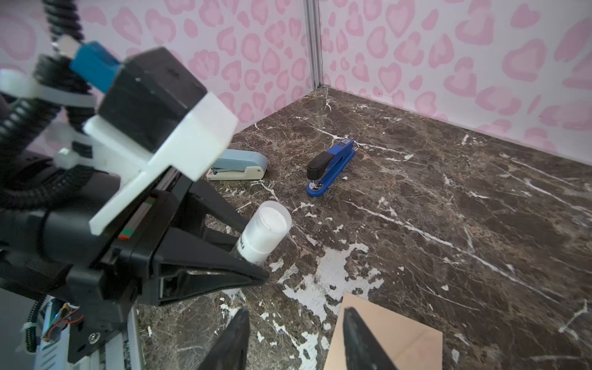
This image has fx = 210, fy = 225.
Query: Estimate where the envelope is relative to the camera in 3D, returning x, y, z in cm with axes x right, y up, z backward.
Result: (13.1, -16.6, -23.4)
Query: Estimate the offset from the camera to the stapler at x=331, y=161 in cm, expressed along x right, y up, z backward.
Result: (7.4, 4.5, -40.7)
